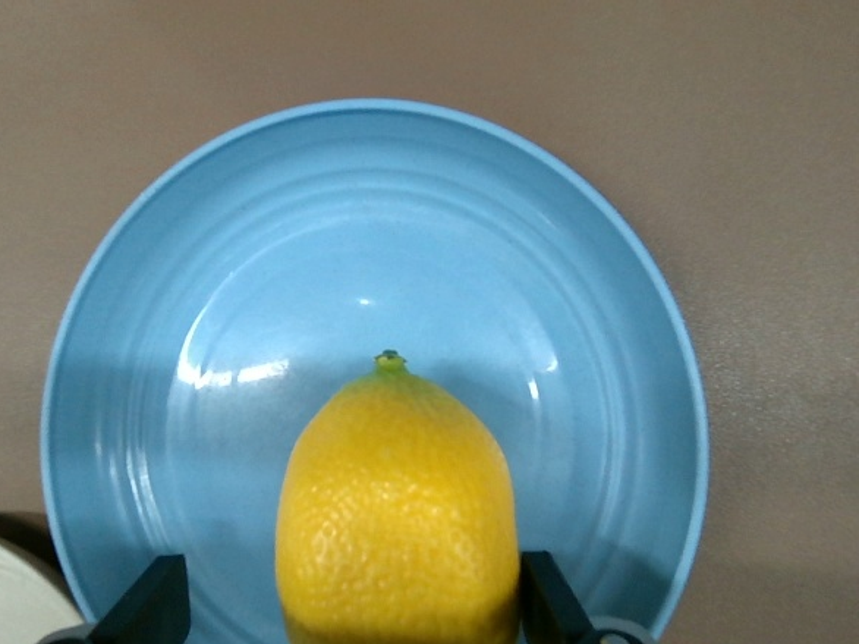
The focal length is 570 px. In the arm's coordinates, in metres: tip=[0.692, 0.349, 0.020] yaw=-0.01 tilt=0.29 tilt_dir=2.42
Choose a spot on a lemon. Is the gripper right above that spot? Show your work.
Lemon: pixel (397, 556)
Where the gripper would land: (355, 561)
Offset right in the picture ≈ 0.022 m
Offset up in the picture ≈ 0.014 m
Picture right, in the arm's axes = (cos(yaw), sin(yaw)) = (cos(-0.01), sin(-0.01)) = (1.000, -0.010)
Picture up, in the arm's axes = (-sin(yaw), cos(yaw)) = (0.010, 1.000)
Move = offset right × picture right + offset up × picture up = 0.022 × (1.000, -0.010) + 0.014 × (0.010, 1.000) = (0.022, 0.014) m
Target = tip + move = (0.692, 0.349) + (0.022, 0.014) = (0.714, 0.363) m
Distance to move = √(0.022² + 0.014²) = 0.026 m
Lined up (within 0.02 m)? 0.026 ≥ 0.02, so no
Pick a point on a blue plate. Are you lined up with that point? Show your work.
Blue plate: pixel (333, 233)
Where the gripper would land: (355, 561)
Offset right in the picture ≈ -0.011 m
Offset up in the picture ≈ 0.101 m
Picture right, in the arm's axes = (cos(yaw), sin(yaw)) = (cos(-0.01), sin(-0.01)) = (1.000, -0.010)
Picture up, in the arm's axes = (-sin(yaw), cos(yaw)) = (0.010, 1.000)
Move = offset right × picture right + offset up × picture up = -0.011 × (1.000, -0.010) + 0.101 × (0.010, 1.000) = (-0.010, 0.101) m
Target = tip + move = (0.692, 0.349) + (-0.010, 0.101) = (0.682, 0.450) m
Distance to move = √((-0.010)² + 0.101²) = 0.101 m
Lined up (within 0.02 m)? 0.101 ≥ 0.02, so no
